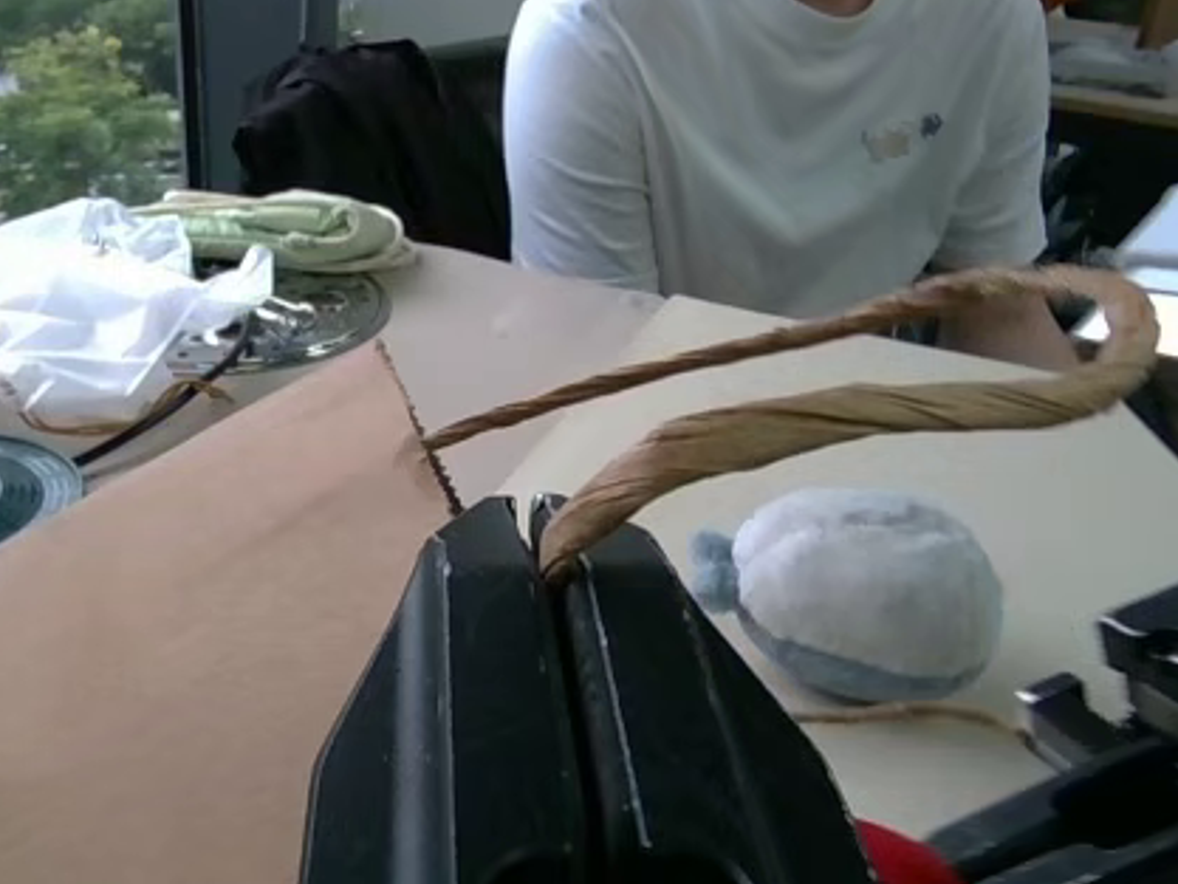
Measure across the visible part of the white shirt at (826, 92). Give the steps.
Physical size ≈ 42.9 cm
Opposite edges: (507, 85), (1046, 98)
Size in pixels = √((1046 − 507)² + (98 − 85)²) = 539 px
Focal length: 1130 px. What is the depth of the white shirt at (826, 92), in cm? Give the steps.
Depth = focal length × physical size / size in pixels = 1130 × 42.9 / 539 = 89.9 cm
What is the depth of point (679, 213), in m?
0.857
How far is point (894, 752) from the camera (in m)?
0.355
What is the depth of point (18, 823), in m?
0.126
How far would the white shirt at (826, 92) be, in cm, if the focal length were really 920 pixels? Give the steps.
Depth = focal length × physical size / size in pixels = 920 × 42.9 / 539 = 73.2 cm
